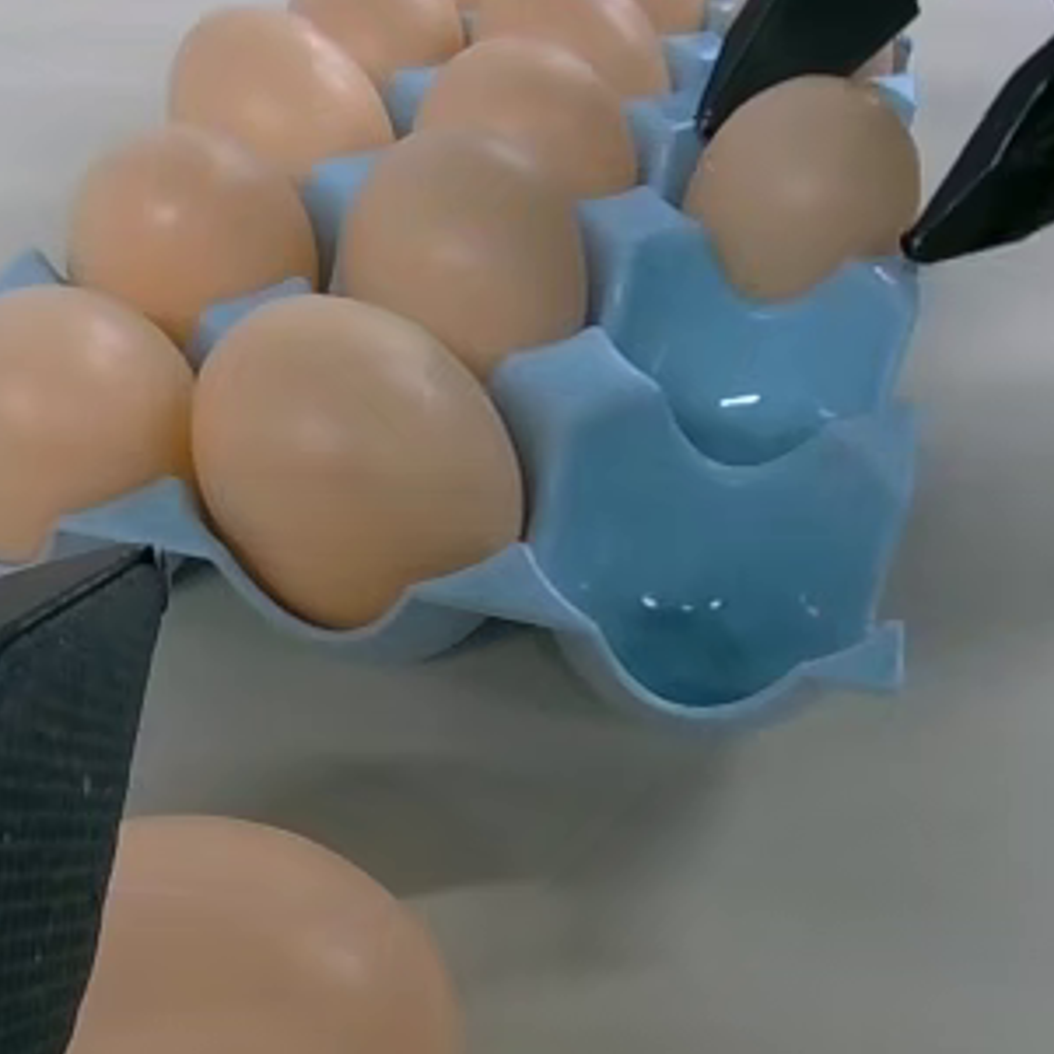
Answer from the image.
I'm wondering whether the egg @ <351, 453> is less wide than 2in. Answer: Yes.
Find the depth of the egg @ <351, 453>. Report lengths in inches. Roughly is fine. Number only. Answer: 7
